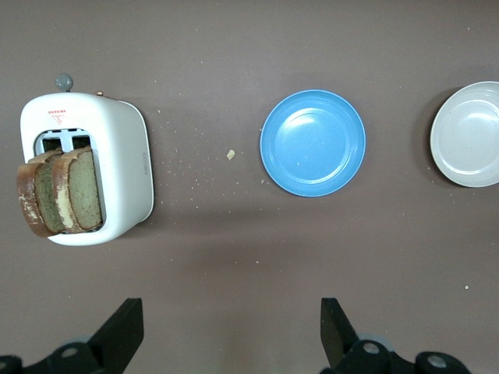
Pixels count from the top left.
Which way must you shift to be aligned with the toaster @ (x=70, y=121): left or right?
A. left
B. right
A
I need to point straight at the bread slice @ (x=73, y=171). How much left/right, how much up/down?
A. right: 0.21 m / up: 0.07 m
B. right: 0.21 m / down: 0.07 m
C. left: 0.21 m / up: 0.07 m
D. left: 0.21 m / down: 0.07 m
C
How far away along the pointing direction is the bread slice @ (x=73, y=171) from the gripper fingertips?
A. 0.22 m
B. 0.63 m
C. 0.37 m
D. 1.09 m
A
Which vertical way does the arm shift, in its camera's picture, to aim straight at the toaster @ (x=70, y=121)?
A. down
B. up
B
